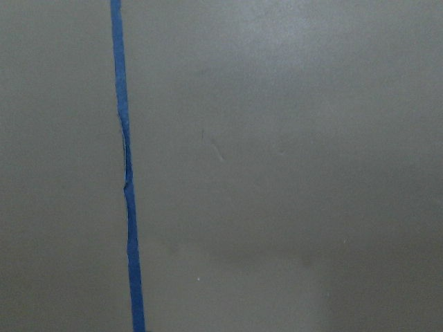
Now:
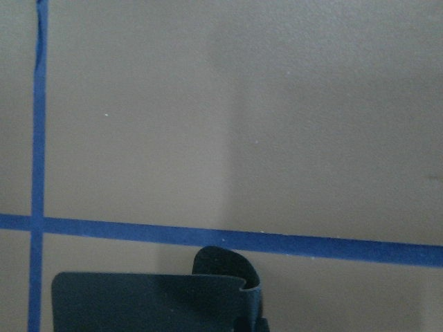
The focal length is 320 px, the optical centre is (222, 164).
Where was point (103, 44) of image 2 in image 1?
[184, 216]
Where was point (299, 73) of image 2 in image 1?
[347, 234]
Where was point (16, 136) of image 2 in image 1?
[112, 295]
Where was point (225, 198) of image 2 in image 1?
out of view
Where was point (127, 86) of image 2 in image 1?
[209, 248]
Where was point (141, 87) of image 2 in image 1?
[222, 249]
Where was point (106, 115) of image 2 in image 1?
[194, 273]
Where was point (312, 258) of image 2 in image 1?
out of view
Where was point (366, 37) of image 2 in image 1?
[391, 207]
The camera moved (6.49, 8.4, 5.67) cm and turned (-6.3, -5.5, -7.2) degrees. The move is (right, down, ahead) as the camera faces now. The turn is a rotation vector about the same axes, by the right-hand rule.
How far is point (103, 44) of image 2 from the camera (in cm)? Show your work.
Match in image 1: (184, 216)
Lens distortion: small
Without the rotation = (184, 216) rotated by (6.3, 5.5, 7.2) degrees = (211, 177)
Disparity in y = 177 − 44 = 133 px
Pixels from centre = 177 − 164 = 13 px
Depth = (focal length × move down − pixels from centre × move ahead) ÷ disparity = (320 × 8.4 − 13 × 5.67) ÷ 133 = (2688 − 73.71) ÷ 133 = 2614.29 ÷ 133 = 19.7 cm
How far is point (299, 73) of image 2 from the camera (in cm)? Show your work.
Match in image 1: (347, 234)
Lens distortion: small
Without the rotation = (347, 234) rotated by (6.3, 5.5, 7.2) degrees = (373, 217)
Disparity in y = 217 − 73 = 144 px
Pixels from centre = 217 − 164 = 53 px
Depth = (focal length × move down − pixels from centre × move ahead) ÷ disparity = (320 × 8.4 − 53 × 5.67) ÷ 144 = (2688 − 300.51) ÷ 144 = 2387.49 ÷ 144 = 16.6 cm
